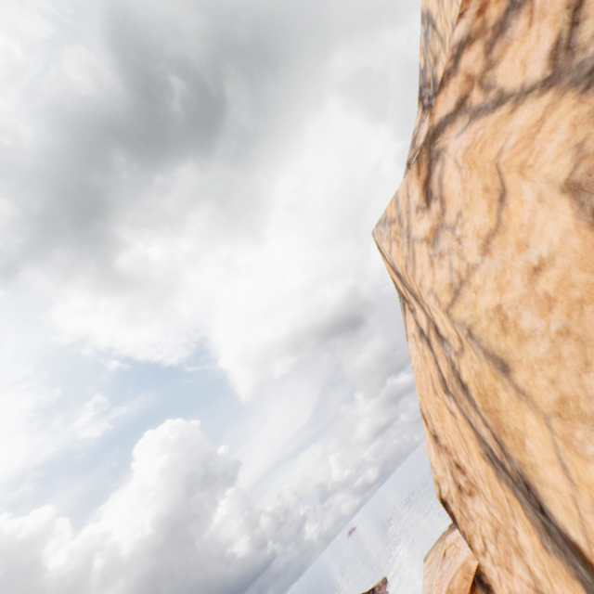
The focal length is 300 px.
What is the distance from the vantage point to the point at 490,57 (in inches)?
84.9

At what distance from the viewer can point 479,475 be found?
430 centimetres

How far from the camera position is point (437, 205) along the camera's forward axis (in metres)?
2.96

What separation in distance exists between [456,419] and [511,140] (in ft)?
12.4

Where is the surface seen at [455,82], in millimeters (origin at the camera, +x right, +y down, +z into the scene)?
(1342, -1823, 2520)

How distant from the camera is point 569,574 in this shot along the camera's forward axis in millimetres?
2604

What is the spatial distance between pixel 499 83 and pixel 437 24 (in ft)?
13.1

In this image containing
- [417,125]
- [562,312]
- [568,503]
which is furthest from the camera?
[417,125]

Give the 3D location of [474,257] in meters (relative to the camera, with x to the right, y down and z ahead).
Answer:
(1.48, -0.33, 2.47)

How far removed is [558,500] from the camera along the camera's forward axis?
225 cm

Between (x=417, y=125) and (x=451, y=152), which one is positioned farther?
(x=417, y=125)

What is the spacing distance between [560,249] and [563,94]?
0.86 meters

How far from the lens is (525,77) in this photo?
193 centimetres

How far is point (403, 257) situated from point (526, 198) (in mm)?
2324

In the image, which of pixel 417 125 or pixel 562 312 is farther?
pixel 417 125

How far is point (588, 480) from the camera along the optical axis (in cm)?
176

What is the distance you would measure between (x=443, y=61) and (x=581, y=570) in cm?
645

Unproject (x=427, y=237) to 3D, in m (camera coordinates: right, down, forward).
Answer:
(1.45, -0.66, 3.29)

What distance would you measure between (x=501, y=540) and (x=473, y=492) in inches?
26.9

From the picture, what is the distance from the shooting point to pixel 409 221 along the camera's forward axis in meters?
3.72

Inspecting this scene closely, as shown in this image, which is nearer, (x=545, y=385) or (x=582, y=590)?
(x=545, y=385)

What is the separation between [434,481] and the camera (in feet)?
23.7

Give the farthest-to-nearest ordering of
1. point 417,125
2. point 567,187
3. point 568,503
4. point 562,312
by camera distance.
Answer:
point 417,125, point 568,503, point 562,312, point 567,187
